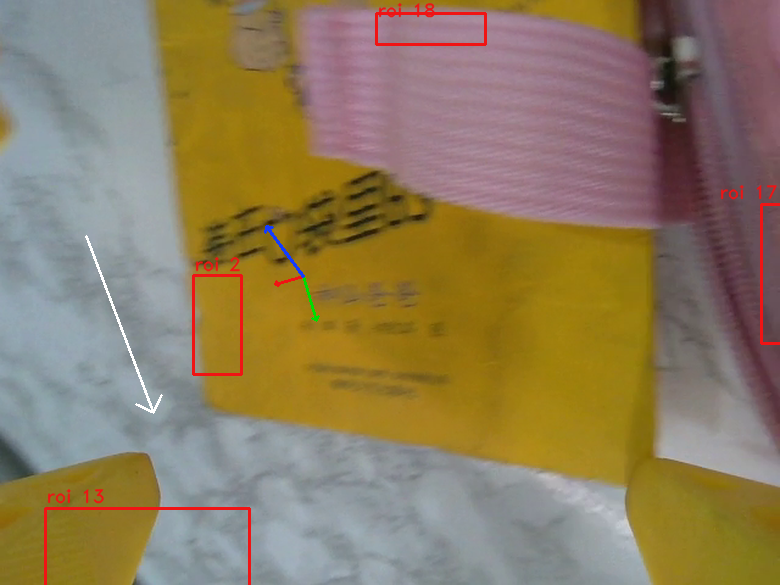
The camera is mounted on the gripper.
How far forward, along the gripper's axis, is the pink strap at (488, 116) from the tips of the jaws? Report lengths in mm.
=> 15
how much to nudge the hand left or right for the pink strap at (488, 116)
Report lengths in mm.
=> 15 right
